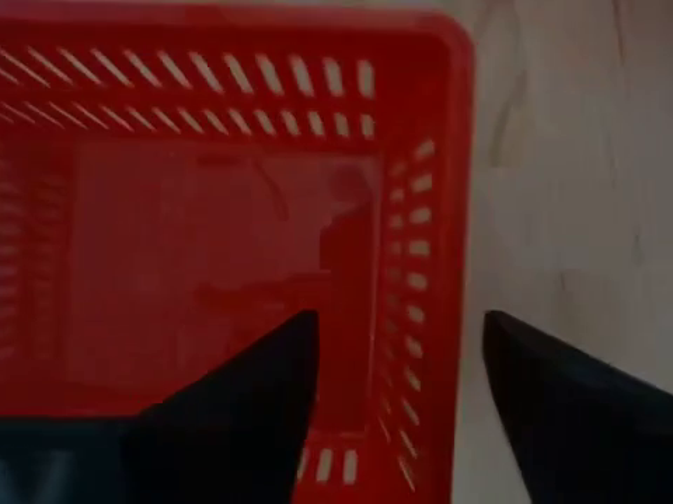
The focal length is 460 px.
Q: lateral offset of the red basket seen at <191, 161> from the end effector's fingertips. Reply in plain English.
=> Should be 6 cm to the left.
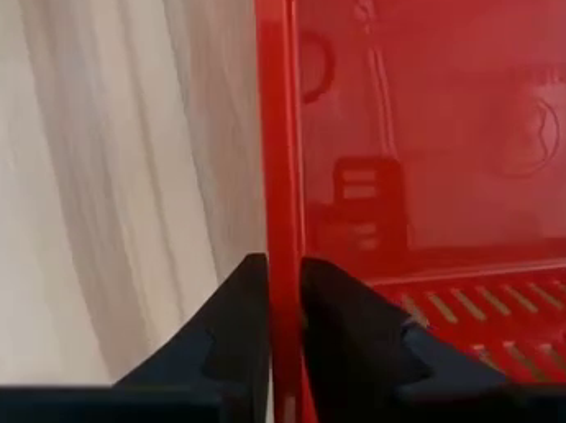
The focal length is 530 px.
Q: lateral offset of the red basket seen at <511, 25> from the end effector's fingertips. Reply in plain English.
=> Should be 11 cm to the right.
